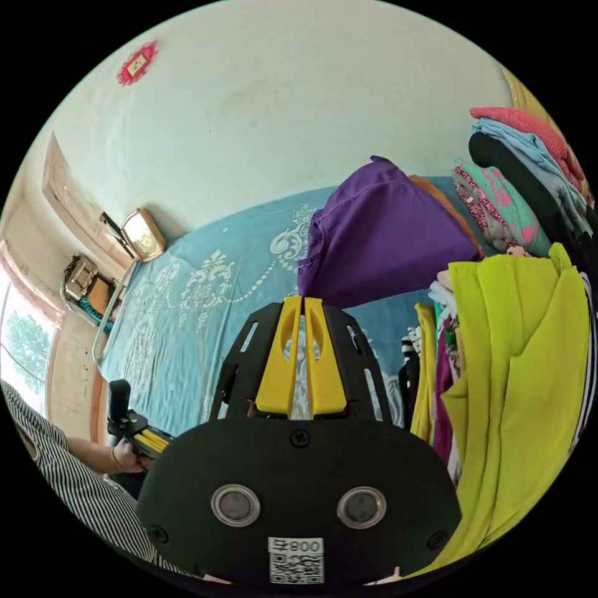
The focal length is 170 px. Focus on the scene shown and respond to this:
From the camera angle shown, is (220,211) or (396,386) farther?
(220,211)

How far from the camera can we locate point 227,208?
2.417ft

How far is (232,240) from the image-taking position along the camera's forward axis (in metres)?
0.615

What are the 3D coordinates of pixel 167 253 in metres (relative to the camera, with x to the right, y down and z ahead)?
(-0.783, -0.292, 0.826)

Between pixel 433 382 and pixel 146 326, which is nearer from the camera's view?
pixel 433 382

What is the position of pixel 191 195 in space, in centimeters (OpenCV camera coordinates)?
(-53.9, -52.8, 66.1)

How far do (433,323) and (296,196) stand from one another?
66.8 cm

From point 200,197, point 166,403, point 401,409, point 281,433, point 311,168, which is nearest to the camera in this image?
point 281,433

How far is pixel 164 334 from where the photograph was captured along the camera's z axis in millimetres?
500

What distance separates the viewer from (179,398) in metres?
0.357

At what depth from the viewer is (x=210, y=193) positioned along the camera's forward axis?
66.2 centimetres

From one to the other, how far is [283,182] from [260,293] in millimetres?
512

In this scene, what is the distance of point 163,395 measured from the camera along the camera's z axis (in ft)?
1.233

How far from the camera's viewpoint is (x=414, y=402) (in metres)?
0.193

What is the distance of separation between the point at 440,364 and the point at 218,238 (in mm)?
795

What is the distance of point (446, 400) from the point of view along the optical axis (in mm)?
128

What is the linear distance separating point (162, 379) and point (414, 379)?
631 millimetres

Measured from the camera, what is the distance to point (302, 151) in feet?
1.650

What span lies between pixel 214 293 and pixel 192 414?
34.8 centimetres

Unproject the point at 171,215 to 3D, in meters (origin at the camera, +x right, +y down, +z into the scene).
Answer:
(-0.728, -0.496, 0.746)

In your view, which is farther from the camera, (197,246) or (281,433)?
(197,246)

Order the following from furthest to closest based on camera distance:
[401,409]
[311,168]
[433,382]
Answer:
[311,168], [401,409], [433,382]

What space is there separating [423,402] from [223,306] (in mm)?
488
